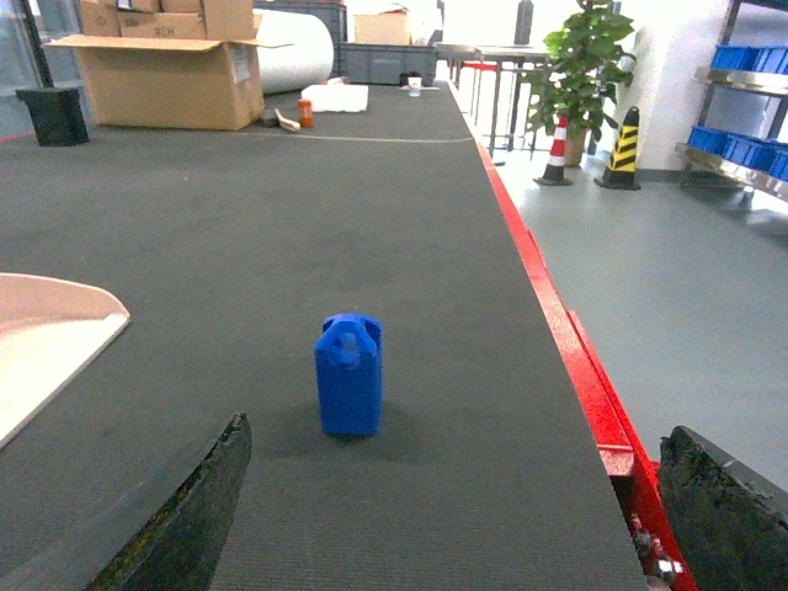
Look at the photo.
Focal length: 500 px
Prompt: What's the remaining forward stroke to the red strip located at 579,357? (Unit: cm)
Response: 33.1 cm from the fingertips.

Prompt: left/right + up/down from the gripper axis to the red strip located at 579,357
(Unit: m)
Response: The gripper should go 0.165 m right and 0.225 m down.

